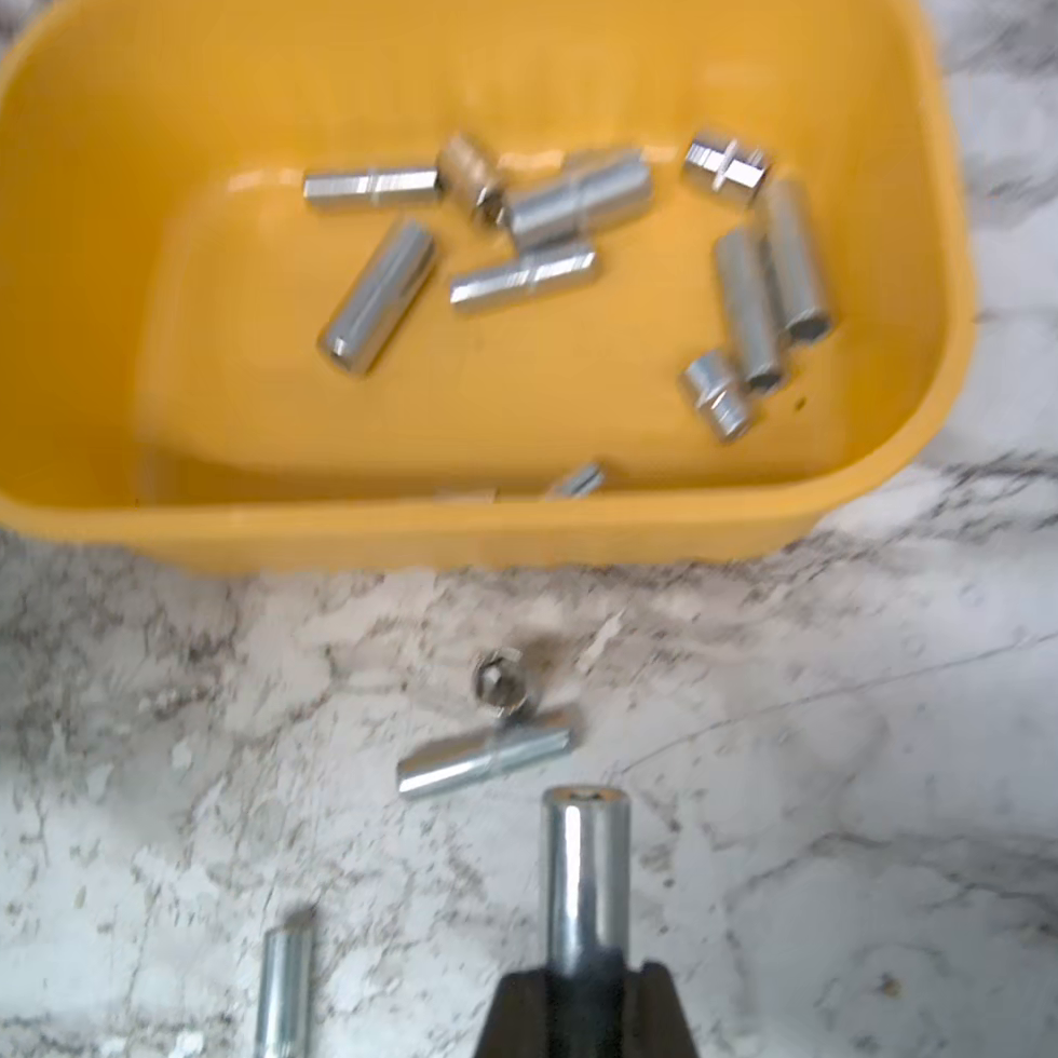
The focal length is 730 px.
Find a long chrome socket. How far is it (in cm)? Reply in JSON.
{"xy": [401, 266], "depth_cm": 23.3}
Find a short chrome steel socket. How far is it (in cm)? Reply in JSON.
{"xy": [724, 167], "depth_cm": 23.5}
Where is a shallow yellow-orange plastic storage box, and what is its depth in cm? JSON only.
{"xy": [134, 405], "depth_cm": 22.9}
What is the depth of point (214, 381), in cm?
24.2
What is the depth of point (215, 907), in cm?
19.9
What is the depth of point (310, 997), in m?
0.191
